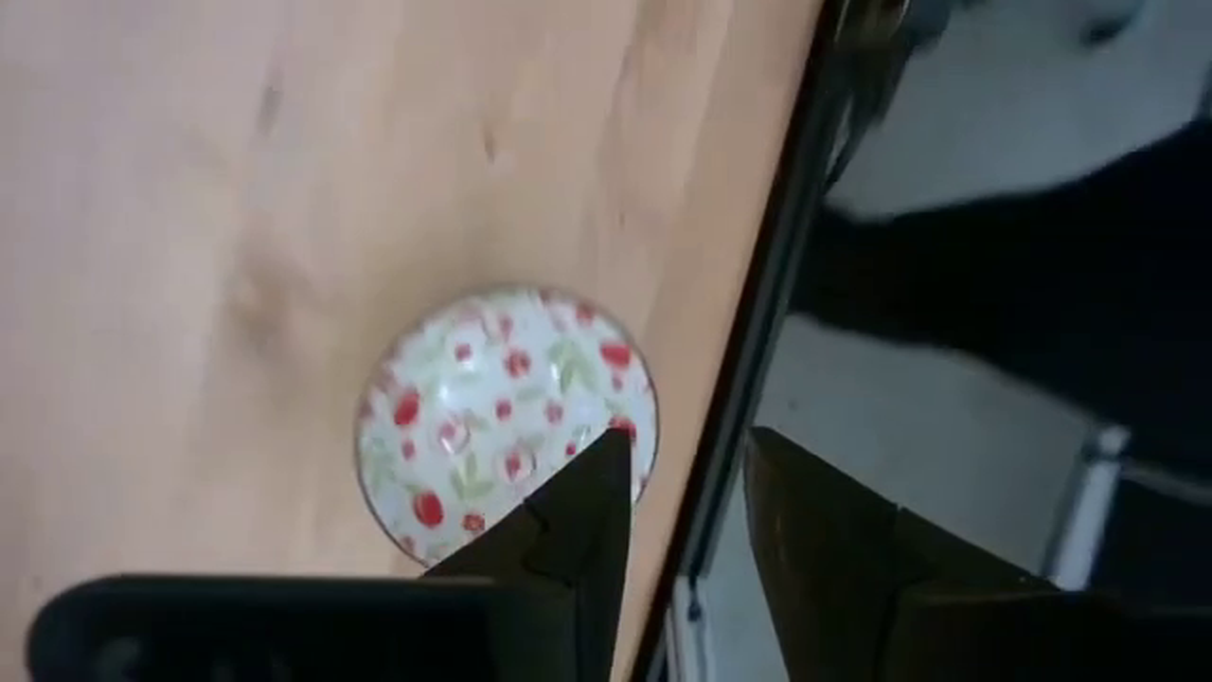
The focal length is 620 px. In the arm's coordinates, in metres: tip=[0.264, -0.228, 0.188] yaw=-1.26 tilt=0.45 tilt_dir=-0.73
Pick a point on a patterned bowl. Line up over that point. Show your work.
Patterned bowl: pixel (506, 381)
Going straight down, the gripper lands at: (490, 349)
Gap right in the picture ≈ 0.009 m
Gap up in the picture ≈ -0.017 m
Picture right, in the arm's axes = (cos(yaw), sin(yaw)) = (cos(-1.26), sin(-1.26)) = (0.306, -0.952)
Picture up, in the arm's axes = (-sin(yaw), cos(yaw)) = (0.952, 0.306)
Move = gap right × picture right + gap up × picture up = 0.009 × (0.306, -0.952) + (-0.017) × (0.952, 0.306) = (-0.013, -0.014) m
Goal = tip + move = (0.264, -0.228) + (-0.013, -0.014) = (0.251, -0.242) m
Distance to move = √((-0.013)² + (-0.014)²) = 0.019 m
Lined up already (within 0.02 m)? 0.019 < 0.02, so yes
